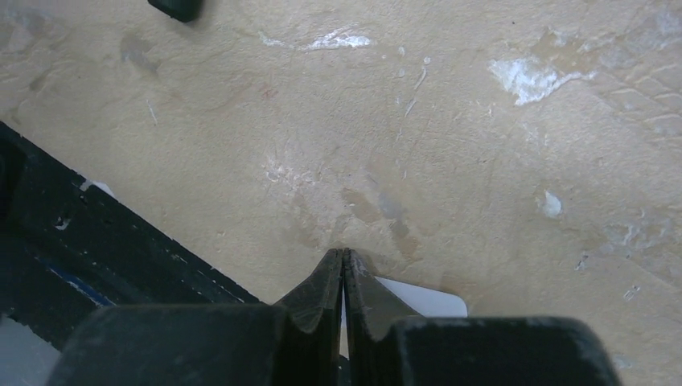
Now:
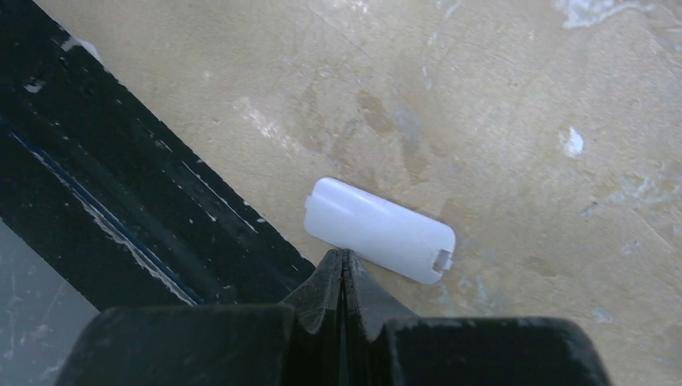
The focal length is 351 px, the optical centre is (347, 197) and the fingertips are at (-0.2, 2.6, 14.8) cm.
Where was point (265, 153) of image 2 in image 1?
[269, 255]
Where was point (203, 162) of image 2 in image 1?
[216, 269]
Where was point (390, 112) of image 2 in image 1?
[374, 203]
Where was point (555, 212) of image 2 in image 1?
[550, 270]
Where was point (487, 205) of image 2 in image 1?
[483, 273]
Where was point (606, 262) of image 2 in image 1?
[612, 310]
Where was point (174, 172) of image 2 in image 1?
[192, 280]
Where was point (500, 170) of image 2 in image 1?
[488, 240]
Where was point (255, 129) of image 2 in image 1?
[256, 235]
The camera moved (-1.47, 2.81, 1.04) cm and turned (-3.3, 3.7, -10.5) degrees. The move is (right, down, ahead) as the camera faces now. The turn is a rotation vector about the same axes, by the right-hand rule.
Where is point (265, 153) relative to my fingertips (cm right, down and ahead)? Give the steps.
Match in image 1: (269, 255)
Lens distortion: small
Corrected for the turn = (269, 255) rotated by (3.3, -3.7, 10.5) degrees = (238, 218)
Disparity in y = 218 - 153 = 65 px
Pixels from centre = 218 - 197 = 21 px
Depth = (focal length * move down - pixels from centre * move ahead) / disparity = (351 * 2.81 - 21 * 1.04) / 65 = (986.31 - 21.84) / 65 = 964.47 / 65 = 14.8 cm
Right of the camera = (x - centre x) * depth / focal length = (265 - 347) * 14.8 / 351 = -3.5 cm
Down from the camera = (y - centre y) * depth / focal length = (153 - 197) * 14.8 / 351 = -1.9 cm
From the fingertips = (right, down, depth) - fingertips = (-3.5, -1.9, 14.8) - (-0.2, 2.6, 14.8) = (-3.3, -4.5, 0.0) cm
Would closing now pinch that exact spot? no
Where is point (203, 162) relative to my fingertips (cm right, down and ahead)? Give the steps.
Match in image 1: (216, 269)
Lens distortion: small
Corrected for the turn = (216, 269) rotated by (3.3, -3.7, 10.5) degrees = (181, 222)
Disparity in y = 222 - 162 = 60 px
Pixels from centre = 222 - 197 = 25 px
Depth = (focal length * move down - pixels from centre * move ahead) / disparity = (351 * 2.81 - 25 * 1.04) / 60 = (986.31 - 26) / 60 = 960.31 / 60 = 16.0 cm
Right of the camera = (x - centre x) * depth / focal length = (203 - 347) * 16.0 / 351 = -6.6 cm
Down from the camera = (y - centre y) * depth / focal length = (162 - 197) * 16.0 / 351 = -1.6 cm
From the fingertips = (right, down, depth) - fingertips = (-6.6, -1.6, 16.0) - (-0.2, 2.6, 14.8) = (-6.4, -4.2, 1.2) cm
Would closing now pinch that exact spot? no
